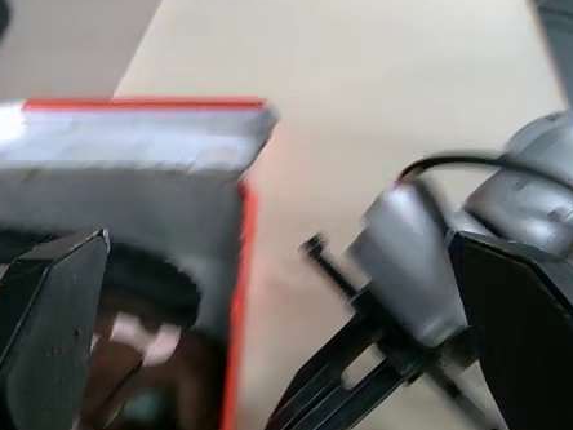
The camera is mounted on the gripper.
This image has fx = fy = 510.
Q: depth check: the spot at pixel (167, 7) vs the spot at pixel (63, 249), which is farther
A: The spot at pixel (167, 7)
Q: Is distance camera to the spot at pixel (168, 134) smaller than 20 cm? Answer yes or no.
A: No
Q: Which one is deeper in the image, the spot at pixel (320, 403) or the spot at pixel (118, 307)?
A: The spot at pixel (118, 307)
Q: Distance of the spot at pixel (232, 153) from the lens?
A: About 30.6 cm
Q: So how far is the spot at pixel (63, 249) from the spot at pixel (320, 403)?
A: About 17.3 cm
